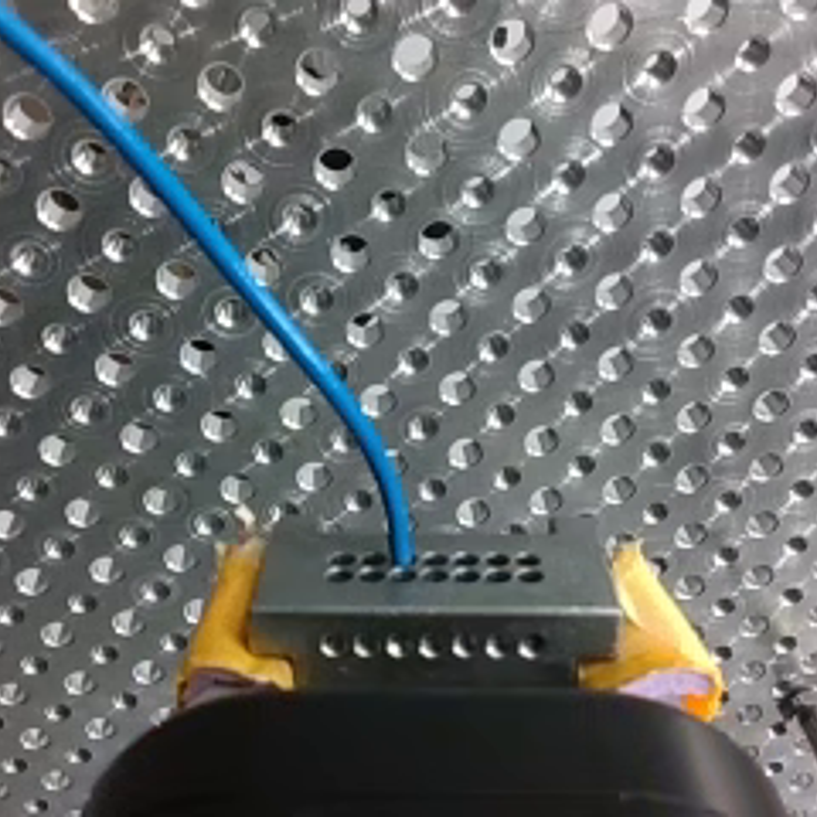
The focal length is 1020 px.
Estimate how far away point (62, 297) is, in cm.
23.3
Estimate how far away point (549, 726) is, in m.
0.09
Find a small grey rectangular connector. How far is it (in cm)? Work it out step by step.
Location: (491, 617)
Endpoints: (253, 611), (617, 602)
Apparent size = √((617 - 253)² + (611 - 602)²) = 364 px
Real size ≈ 4.3 cm
Depth = focal length × real size / apparent size = 1020 × 4.3 / 364 = 12.0 cm
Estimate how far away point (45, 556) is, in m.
0.27
